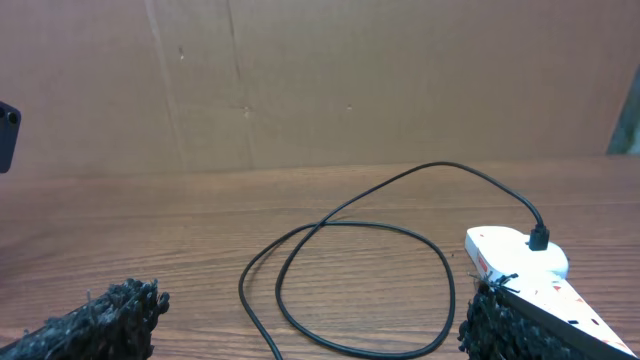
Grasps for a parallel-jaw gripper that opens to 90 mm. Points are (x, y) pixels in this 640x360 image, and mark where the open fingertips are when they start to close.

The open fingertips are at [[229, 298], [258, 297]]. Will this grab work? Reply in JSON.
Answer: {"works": true}

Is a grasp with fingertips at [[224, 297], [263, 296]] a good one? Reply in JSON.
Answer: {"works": true}

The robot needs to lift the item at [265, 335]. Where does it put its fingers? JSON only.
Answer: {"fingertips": [[232, 291], [257, 288]]}

